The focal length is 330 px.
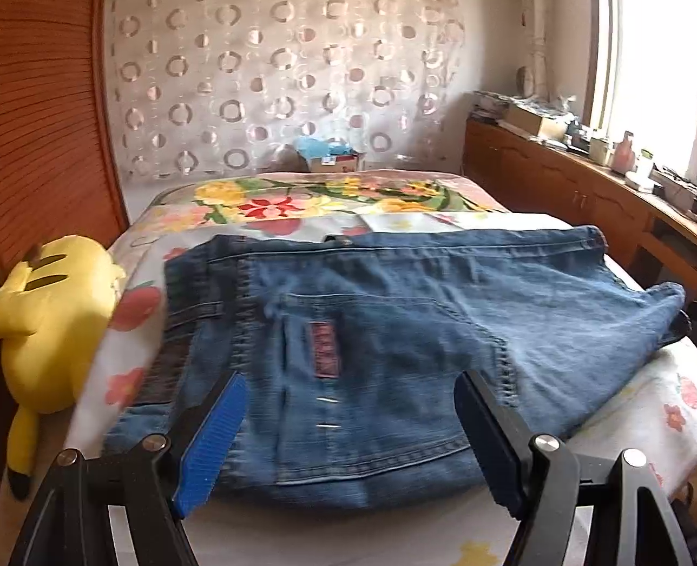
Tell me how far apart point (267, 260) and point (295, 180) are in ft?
3.801

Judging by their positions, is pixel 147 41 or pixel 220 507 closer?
pixel 220 507

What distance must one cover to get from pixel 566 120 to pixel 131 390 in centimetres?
220.4

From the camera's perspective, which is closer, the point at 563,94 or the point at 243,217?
the point at 243,217

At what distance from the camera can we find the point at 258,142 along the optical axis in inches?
75.34

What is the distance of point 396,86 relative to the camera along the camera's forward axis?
1875 mm

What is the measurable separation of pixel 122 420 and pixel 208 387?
0.223 feet

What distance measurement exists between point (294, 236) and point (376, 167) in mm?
1902

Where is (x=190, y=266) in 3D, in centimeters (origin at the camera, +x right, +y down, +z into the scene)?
(-14.3, -1.5, 27.9)

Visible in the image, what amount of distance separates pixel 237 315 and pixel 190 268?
2.99 inches

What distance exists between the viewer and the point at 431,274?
31.0 cm

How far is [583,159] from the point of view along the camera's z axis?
135.8cm

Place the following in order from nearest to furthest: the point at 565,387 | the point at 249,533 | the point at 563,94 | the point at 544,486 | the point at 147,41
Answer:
the point at 544,486 < the point at 249,533 < the point at 565,387 < the point at 147,41 < the point at 563,94

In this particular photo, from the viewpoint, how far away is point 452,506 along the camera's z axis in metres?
0.156

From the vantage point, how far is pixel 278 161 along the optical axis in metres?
2.011

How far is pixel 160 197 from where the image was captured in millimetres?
1209

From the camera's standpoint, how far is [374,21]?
5.278 ft

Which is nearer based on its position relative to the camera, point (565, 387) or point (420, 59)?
point (565, 387)

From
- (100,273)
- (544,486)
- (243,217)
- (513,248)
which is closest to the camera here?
(544,486)

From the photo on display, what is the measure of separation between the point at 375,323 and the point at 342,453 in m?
0.102

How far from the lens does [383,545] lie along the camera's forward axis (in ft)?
0.455

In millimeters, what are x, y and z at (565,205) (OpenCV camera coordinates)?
(1105, -404, 1411)

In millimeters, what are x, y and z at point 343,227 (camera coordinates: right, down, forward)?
(-6, -72, 434)
